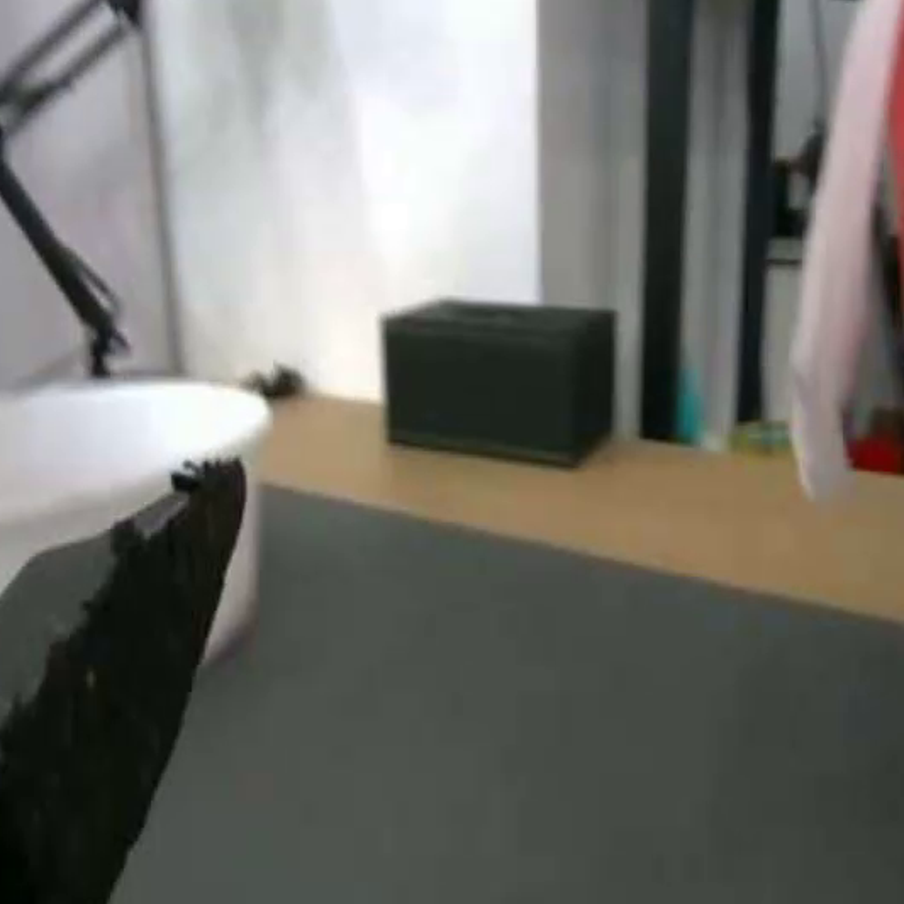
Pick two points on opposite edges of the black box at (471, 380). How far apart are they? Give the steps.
Physical span ≈ 21.9 cm
Edges: (385, 375), (612, 389)
Apparent span = √((612 − 385)² + (389 − 375)²) = 227 px
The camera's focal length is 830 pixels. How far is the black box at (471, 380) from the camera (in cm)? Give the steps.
Distance = focal length × physical span / apparent span = 830 × 21.9 / 227 = 80.1 cm
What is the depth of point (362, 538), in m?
0.62
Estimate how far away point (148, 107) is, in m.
1.02
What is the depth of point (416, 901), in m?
0.32
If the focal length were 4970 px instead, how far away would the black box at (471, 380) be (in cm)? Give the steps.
Distance = focal length × physical span / apparent span = 4970 × 21.9 / 227 = 479.5 cm
